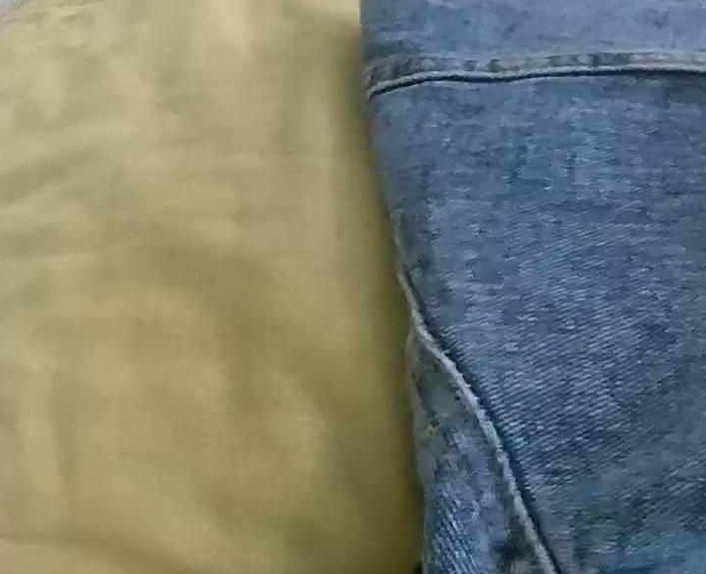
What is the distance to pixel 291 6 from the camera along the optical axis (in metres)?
0.259

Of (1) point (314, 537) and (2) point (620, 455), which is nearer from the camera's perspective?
(2) point (620, 455)

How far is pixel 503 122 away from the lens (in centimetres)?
14.6

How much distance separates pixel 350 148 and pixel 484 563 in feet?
0.421

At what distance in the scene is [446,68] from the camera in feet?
0.542

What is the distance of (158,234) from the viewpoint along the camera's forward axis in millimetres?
186

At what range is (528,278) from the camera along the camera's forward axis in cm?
11.7

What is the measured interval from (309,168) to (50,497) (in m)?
0.117

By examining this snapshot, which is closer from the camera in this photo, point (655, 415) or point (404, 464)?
point (655, 415)

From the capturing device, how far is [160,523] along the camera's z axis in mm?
129

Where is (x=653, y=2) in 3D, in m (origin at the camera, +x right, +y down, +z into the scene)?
(0.094, -0.105, 0.178)

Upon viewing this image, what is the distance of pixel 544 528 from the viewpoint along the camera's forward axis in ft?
0.288

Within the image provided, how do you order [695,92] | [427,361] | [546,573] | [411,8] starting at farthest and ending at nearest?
[411,8] → [695,92] → [427,361] → [546,573]

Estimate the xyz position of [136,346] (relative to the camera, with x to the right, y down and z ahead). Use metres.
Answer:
(-0.061, 0.013, 0.162)

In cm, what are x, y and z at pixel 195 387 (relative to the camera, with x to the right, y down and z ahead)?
(-4.0, 2.3, 14.7)

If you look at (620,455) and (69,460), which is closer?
(620,455)

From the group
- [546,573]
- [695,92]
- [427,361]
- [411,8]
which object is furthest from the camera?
[411,8]

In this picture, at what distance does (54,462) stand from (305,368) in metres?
0.079

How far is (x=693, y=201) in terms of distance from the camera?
118 millimetres

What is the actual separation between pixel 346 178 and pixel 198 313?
0.180 feet

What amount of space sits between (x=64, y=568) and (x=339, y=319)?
94 mm

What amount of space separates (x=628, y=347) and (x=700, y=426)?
0.020 meters

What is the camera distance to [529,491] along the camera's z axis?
0.093m
